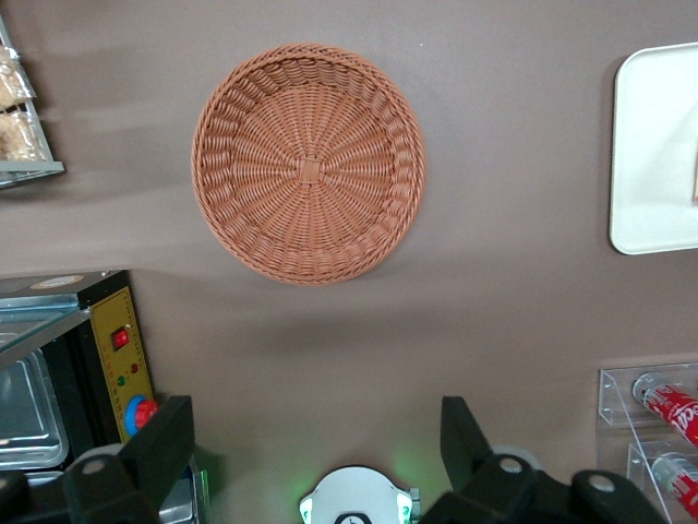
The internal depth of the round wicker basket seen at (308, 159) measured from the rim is 1.7in.
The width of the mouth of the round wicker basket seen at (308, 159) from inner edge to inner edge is 10.8in.
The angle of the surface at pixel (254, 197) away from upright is 88 deg.
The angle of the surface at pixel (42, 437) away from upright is 77 deg.
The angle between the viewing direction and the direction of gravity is 14 deg.
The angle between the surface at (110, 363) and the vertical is 1 deg.
